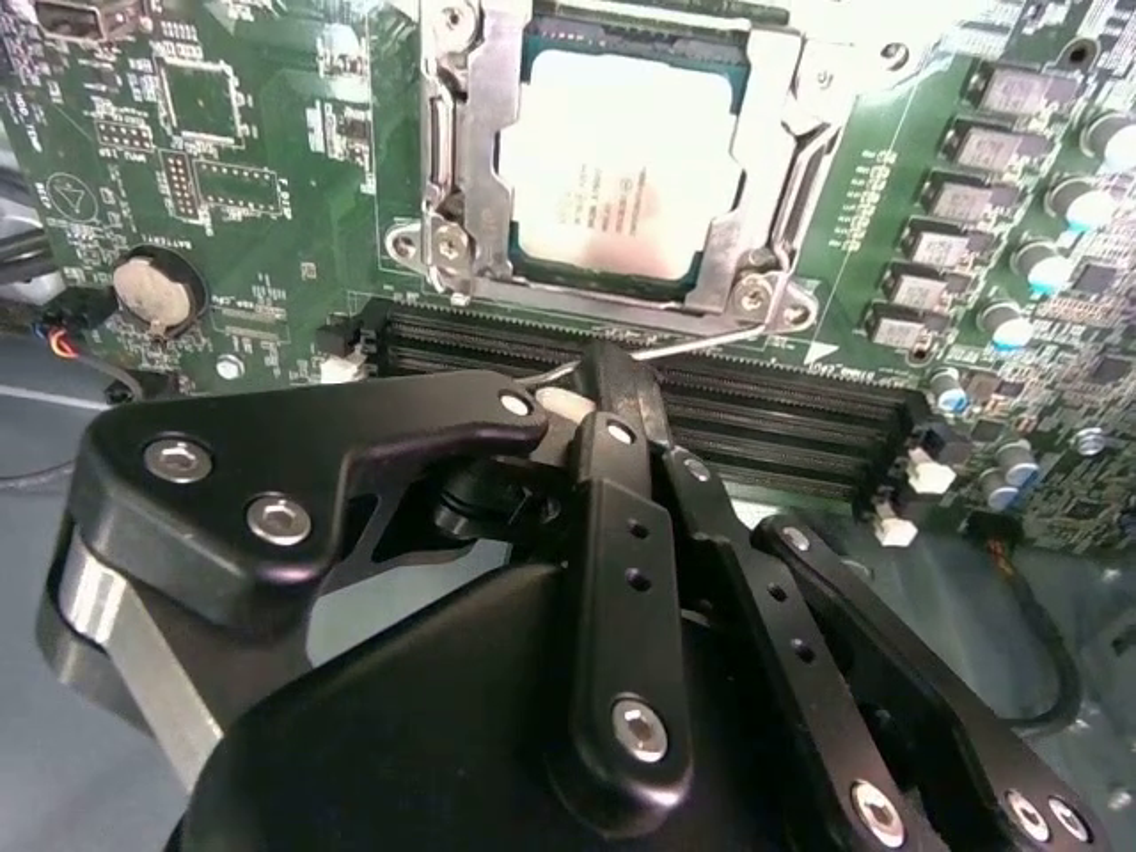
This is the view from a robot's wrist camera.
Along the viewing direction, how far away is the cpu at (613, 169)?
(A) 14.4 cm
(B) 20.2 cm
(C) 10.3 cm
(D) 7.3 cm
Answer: (A)
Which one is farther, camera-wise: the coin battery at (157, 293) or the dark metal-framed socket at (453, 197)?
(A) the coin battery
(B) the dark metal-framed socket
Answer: (A)
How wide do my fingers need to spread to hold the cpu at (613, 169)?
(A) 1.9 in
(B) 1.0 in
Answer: (A)
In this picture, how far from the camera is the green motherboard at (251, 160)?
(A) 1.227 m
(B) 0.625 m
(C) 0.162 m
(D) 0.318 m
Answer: (C)
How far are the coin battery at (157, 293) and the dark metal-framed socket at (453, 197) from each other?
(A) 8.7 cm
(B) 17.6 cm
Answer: (A)
